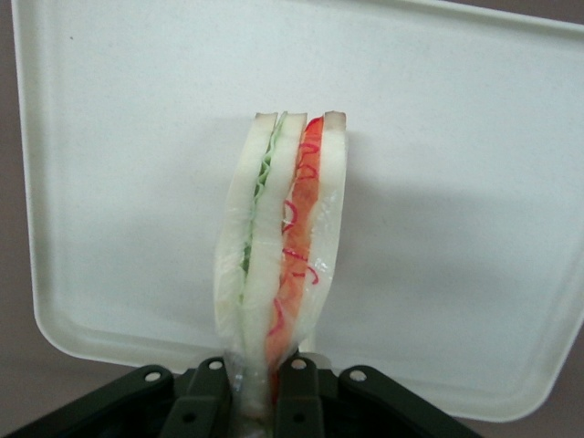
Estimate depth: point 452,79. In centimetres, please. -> Estimated at 20.8 cm.
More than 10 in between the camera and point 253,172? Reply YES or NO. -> NO.
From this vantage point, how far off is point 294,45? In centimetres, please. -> It's roughly 20.5 cm from the lens.
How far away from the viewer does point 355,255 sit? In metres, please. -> Roughly 0.243 m.
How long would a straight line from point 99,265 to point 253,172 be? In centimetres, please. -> About 16.6 cm, straight-line.
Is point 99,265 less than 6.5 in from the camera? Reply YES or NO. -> NO.
